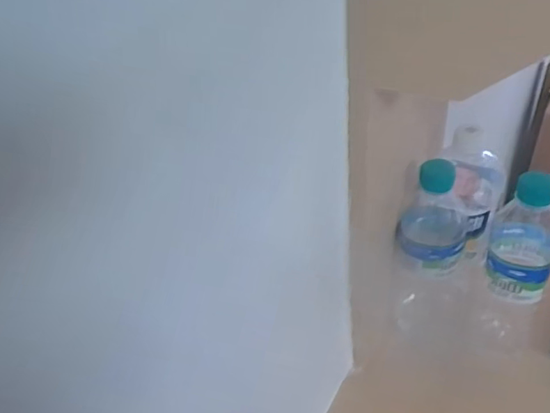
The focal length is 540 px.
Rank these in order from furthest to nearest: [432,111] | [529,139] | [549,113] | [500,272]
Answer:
[529,139], [549,113], [432,111], [500,272]

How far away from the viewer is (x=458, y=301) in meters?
0.62

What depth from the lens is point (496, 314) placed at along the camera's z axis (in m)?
0.60

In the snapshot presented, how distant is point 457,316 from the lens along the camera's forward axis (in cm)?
61.6

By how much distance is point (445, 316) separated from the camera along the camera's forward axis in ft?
2.03

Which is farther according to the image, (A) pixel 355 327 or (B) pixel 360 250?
(A) pixel 355 327

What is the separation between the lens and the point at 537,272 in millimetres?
492

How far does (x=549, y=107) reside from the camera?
1.75 m

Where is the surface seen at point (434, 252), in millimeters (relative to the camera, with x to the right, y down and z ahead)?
(157, 45, 522)

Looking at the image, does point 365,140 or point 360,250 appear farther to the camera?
point 360,250

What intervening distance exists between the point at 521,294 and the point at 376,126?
0.24 metres

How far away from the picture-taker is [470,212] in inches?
20.50

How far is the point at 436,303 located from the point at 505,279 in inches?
5.34

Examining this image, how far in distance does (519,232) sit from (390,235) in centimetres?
13.2

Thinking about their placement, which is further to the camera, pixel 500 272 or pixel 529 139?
pixel 529 139

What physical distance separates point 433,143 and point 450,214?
10.2 centimetres

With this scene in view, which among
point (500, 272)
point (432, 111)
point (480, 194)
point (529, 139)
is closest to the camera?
point (500, 272)

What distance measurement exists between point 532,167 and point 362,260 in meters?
1.57

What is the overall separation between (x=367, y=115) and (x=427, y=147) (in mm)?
225

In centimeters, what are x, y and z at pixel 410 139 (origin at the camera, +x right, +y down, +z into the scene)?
(12.5, -6.2, 49.4)

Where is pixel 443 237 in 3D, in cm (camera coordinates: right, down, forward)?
(16.5, 3.0, 52.2)

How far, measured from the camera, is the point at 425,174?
19.40 inches

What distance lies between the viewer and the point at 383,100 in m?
0.39
